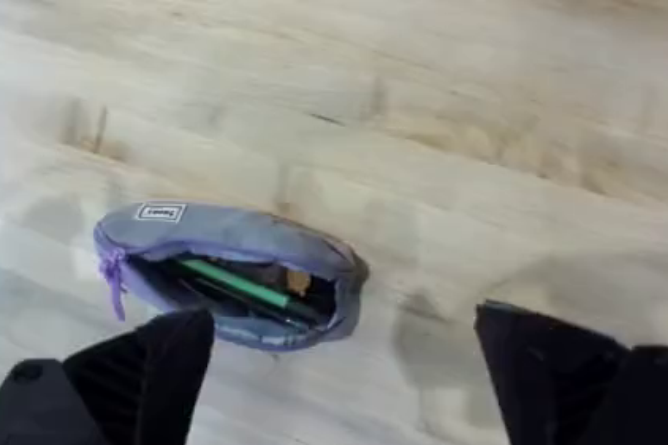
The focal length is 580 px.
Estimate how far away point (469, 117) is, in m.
0.472
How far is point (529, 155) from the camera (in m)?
0.460
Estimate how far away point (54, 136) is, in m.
0.568
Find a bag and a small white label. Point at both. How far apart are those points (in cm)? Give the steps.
Bag: at (192, 271), depth ≈ 47.6 cm
Small white label: at (155, 211), depth ≈ 47.8 cm
Offset in the image plane ≈ 5.8 cm
Depth offset = 47.8 − 47.6 = 0.2 cm
Distance = √(offset in the image plane² + depth offset²) = √(5.8² + 0.2²) = 5.8 cm
